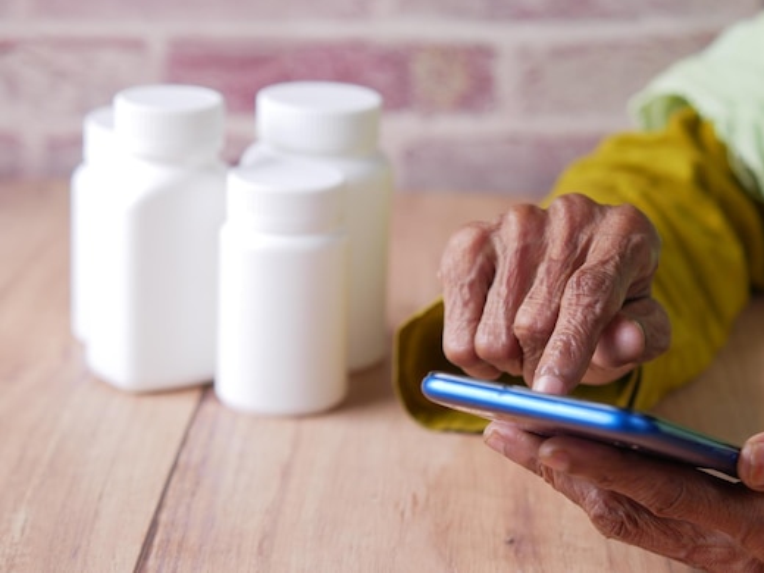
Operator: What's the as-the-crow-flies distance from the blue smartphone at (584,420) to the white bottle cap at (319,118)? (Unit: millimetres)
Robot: Roughly 276 millimetres.
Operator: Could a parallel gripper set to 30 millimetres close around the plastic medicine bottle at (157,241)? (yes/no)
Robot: No.
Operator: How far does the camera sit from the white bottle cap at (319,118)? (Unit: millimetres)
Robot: Roughly 888 millimetres.
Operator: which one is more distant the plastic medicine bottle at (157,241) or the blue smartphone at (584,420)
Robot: The plastic medicine bottle.
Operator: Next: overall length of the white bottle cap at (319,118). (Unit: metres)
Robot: Roughly 0.054 metres.
